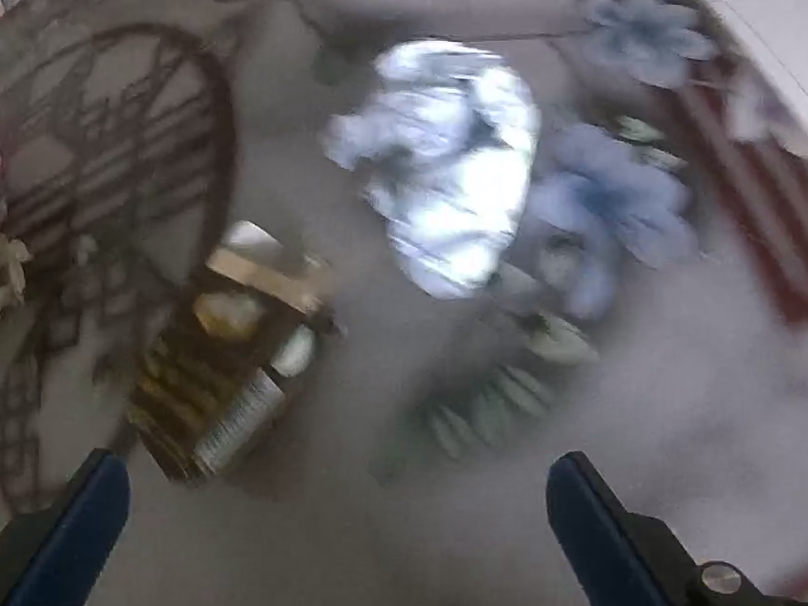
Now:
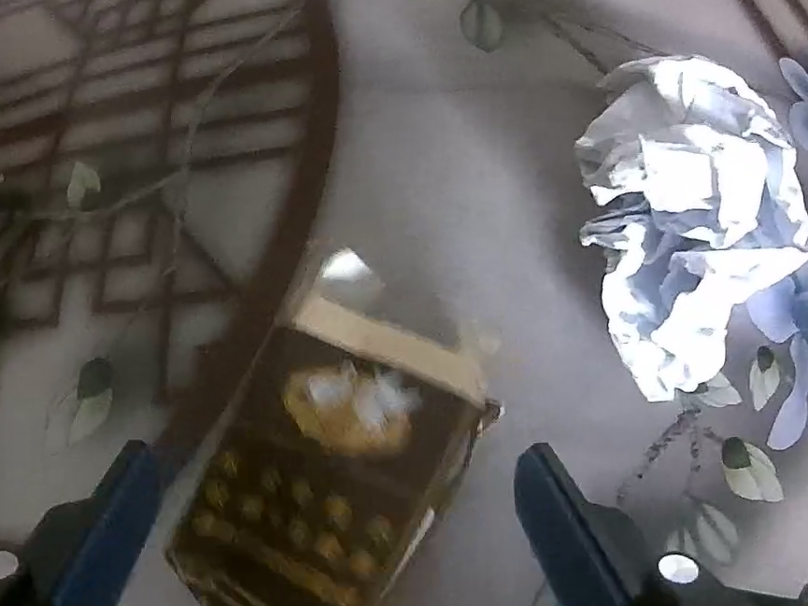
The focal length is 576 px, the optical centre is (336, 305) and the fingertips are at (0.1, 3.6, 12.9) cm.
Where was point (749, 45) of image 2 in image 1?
out of view
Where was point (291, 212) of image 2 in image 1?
[208, 232]
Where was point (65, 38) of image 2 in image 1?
[65, 152]
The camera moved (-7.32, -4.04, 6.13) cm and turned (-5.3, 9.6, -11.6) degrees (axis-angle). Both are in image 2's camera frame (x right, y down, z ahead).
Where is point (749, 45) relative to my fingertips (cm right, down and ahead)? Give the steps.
Match in image 1: out of view, so can't triangulate
Depth by eye ~ 16.8 cm
Right of the camera ~ 16.5 cm
Down from the camera ~ -10.4 cm
Offset = (right, down, depth) - fingertips = (16.5, -10.4, 16.8) - (0.1, 3.6, 12.9) = (16.4, -14.0, 3.9) cm
Would the fingertips close on that exact spot? no
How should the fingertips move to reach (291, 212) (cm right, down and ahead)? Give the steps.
Match in image 1: (208, 232)
Lens distortion: small
Without the rotation = (208, 232) rotated by (5.3, -9.6, 11.6) degrees = (124, 136)
Shift in x = 124 - 291 = -167 px
Pixels from centre = 124 - 336 = -212 px
Depth = (focal length * move right - pixels from centre * move ahead) / shift = (576 * (-7.32) - (-212) * 6.13) / (-167) = (-4216.32 - (-1299.56)) / (-167) = -2916.76 / (-167) = 17.5 cm
Right of the camera = (x - centre x) * depth / focal length = (291 - 336) * 17.5 / 576 = -1.4 cm
Down from the camera = (y - centre y) * depth / focal length = (212 - 305) * 17.5 / 576 = -2.8 cm
Offset = (right, down, depth) - fingertips = (-1.4, -2.8, 17.5) - (0.1, 3.6, 12.9) = (-1.5, -6.4, 4.6) cm
Would the fingertips close on that exact spot? no
